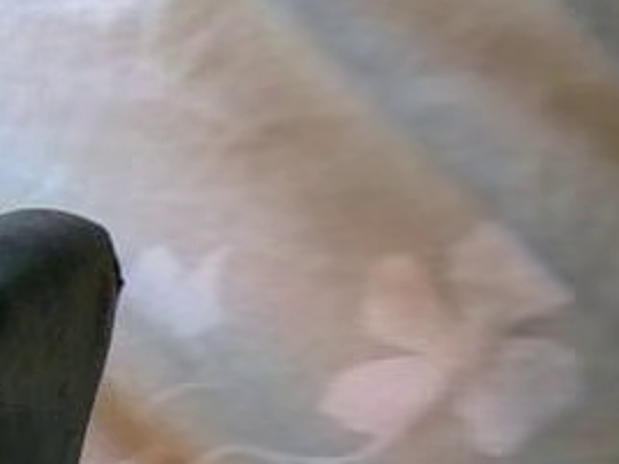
The z-distance from the camera to the spot at pixel 317,56 is 18.1 cm.
The estimated distance from the spot at pixel 379,84 to the spot at pixel 317,190 is 2.4 cm.
In this image, the depth of the spot at pixel 382,162 is roughly 16.3 cm.
From the lens, the spot at pixel 308,229 is about 16.1 cm away.
From the viewpoint of this photo, the spot at pixel 144,63 is 19.6 cm away.
Looking through the camera, the spot at pixel 562,405 is about 12.9 cm away.
